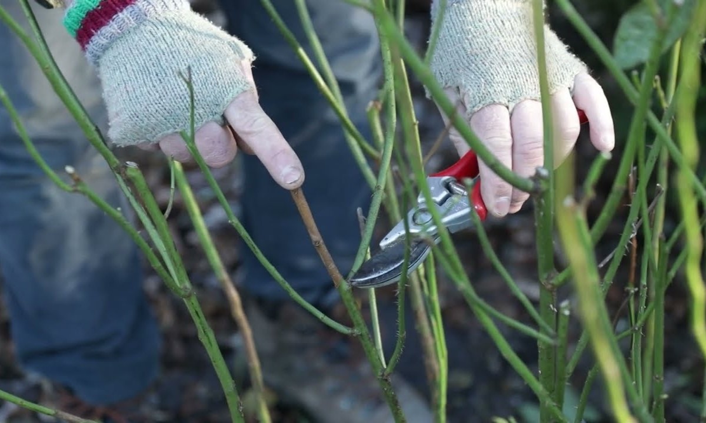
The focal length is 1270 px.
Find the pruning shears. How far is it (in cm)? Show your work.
Pixel: (425, 225)
Edges: (357, 286), (579, 109)
Span in the image = sqrt((579 - 357)^2 + (286 - 109)^2) = 284 px
Physical span: about 18.2 cm
Depth = focal length * physical span / span in the image = 1270 * 18.2 / 284 = 81.4 cm
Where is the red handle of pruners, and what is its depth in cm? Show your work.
Pixel: (472, 172)
Edges: (431, 175), (585, 114)
Span in the image = sqrt((585 - 431)^2 + (175 - 114)^2) = 166 px
Physical span: about 11.1 cm
Depth = focal length * physical span / span in the image = 1270 * 11.1 / 166 = 84.9 cm
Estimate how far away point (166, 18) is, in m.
0.866
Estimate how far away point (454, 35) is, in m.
0.864
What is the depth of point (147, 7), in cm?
87.1
